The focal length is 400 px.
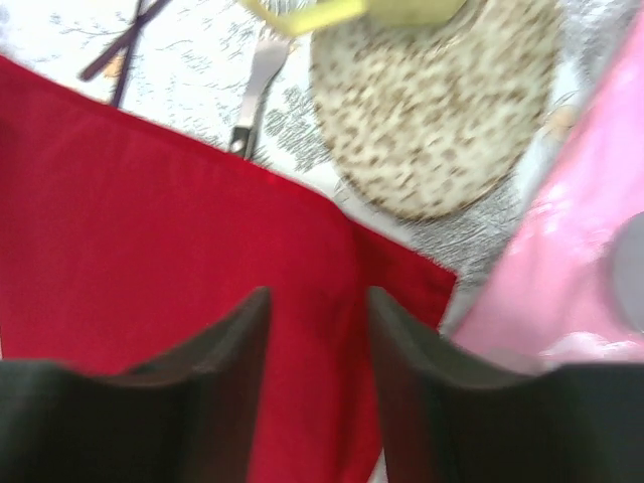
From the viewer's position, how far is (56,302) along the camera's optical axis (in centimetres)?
28.5

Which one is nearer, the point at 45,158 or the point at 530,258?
the point at 530,258

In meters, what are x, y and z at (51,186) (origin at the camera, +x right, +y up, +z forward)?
(-0.207, 0.045, 0.299)

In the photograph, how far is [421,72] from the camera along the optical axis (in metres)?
0.193

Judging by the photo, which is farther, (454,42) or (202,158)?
(202,158)

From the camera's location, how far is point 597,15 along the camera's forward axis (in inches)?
6.70

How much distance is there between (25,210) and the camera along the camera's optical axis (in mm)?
309

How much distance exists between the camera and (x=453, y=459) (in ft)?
0.205

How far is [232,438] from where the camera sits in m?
0.093

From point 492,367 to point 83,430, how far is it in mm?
69

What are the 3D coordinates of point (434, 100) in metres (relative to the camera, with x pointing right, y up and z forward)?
(0.054, 0.070, 0.190)

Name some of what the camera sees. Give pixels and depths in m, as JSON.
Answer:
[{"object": "fork", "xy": [256, 86], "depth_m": 0.232}, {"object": "pink placemat", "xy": [573, 252], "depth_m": 0.155}, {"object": "round speckled coaster", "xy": [433, 101], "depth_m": 0.190}]

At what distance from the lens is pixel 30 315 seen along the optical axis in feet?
0.968

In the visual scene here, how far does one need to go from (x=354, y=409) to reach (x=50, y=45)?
0.364 meters

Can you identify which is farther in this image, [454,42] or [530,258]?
[454,42]

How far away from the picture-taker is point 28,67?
33.0 cm

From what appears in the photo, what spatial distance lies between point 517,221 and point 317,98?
0.382 feet

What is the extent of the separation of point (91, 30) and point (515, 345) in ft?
1.184
